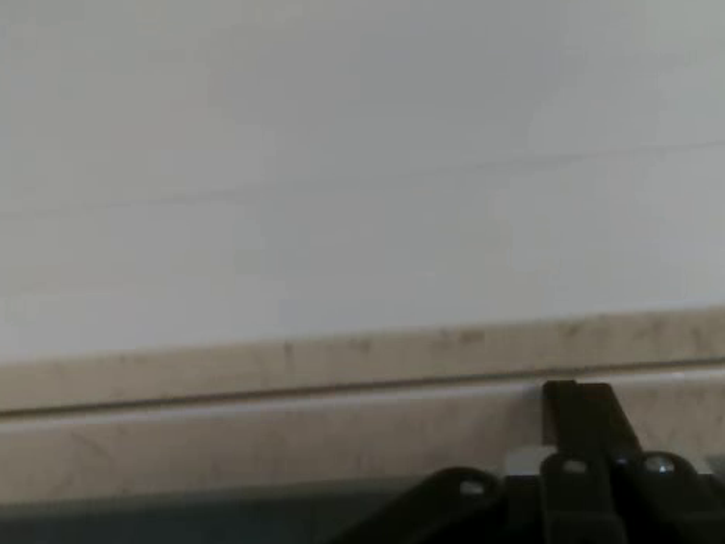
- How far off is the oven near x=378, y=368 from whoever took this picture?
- That's 20.3 centimeters.
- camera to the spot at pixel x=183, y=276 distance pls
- Approximately 22.4 centimeters.
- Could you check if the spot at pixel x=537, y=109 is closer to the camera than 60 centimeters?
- yes
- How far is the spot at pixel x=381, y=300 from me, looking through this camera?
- Approximately 20.6 centimeters.
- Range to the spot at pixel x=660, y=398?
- Somewhere near 20.1 centimeters.
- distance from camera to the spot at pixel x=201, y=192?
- Its depth is about 25.0 centimeters.
